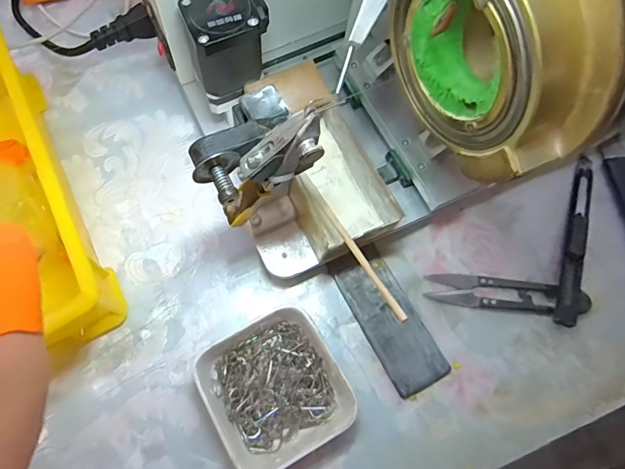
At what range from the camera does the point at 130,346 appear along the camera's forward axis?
29.5cm

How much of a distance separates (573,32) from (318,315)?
0.686 feet

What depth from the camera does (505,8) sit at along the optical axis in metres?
0.174

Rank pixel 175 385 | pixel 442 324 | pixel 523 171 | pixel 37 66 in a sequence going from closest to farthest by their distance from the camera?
pixel 523 171 < pixel 175 385 < pixel 442 324 < pixel 37 66

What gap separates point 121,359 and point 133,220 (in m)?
0.101

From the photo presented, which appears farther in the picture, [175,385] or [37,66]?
[37,66]

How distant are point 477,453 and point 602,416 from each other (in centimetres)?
8.4

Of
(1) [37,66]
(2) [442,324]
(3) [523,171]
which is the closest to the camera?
(3) [523,171]

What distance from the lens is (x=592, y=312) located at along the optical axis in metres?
0.329

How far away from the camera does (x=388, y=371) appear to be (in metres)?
0.306

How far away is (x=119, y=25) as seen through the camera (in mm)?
311

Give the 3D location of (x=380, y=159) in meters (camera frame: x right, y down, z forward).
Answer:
(0.048, -0.056, 0.337)

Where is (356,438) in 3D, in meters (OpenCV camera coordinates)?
(0.025, 0.127, 0.291)

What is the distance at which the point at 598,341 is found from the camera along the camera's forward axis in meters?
0.324

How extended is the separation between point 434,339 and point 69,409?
0.800 feet

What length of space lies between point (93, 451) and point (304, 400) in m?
0.135

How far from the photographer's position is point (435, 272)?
1.088ft

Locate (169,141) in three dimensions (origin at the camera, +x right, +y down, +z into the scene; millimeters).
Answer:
(-116, -75, 347)

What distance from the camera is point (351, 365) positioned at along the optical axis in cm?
30.5

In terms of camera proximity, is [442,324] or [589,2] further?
[442,324]

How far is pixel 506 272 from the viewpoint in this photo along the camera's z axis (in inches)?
13.11

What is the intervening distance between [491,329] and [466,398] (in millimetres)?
48

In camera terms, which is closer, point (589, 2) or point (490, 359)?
point (589, 2)
